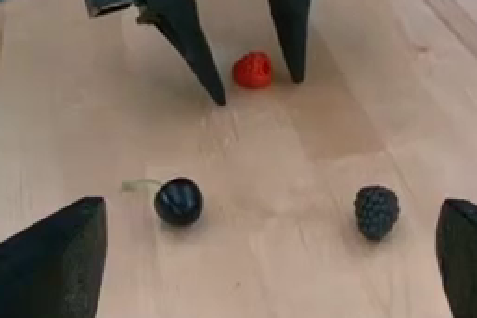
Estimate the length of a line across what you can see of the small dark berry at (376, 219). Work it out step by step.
Actual size ≈ 2.6 cm
Edge pixels: (376, 186), (376, 240)
Size in pixels = 240 - 186 = 54 px
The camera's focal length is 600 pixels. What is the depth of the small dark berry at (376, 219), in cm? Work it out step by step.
Distance from the camera = focal length * actual size / size in pixels = 600 * 2.6 / 54 = 28.9 cm
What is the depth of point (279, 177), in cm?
33.8
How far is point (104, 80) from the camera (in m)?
0.411
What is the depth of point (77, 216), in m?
0.094
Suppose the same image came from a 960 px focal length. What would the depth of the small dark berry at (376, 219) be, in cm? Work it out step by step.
Distance from the camera = focal length * actual size / size in pixels = 960 * 2.6 / 54 = 46.2 cm
